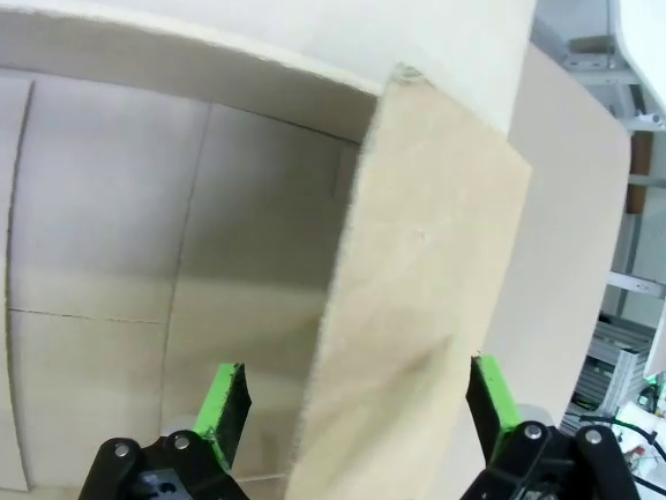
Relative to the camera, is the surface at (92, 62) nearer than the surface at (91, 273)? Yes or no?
yes
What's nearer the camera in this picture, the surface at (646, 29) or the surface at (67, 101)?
the surface at (67, 101)
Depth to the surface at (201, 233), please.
8.7 inches
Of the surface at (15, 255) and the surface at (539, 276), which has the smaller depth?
the surface at (15, 255)
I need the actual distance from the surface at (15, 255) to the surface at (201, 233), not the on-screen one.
4.1 inches
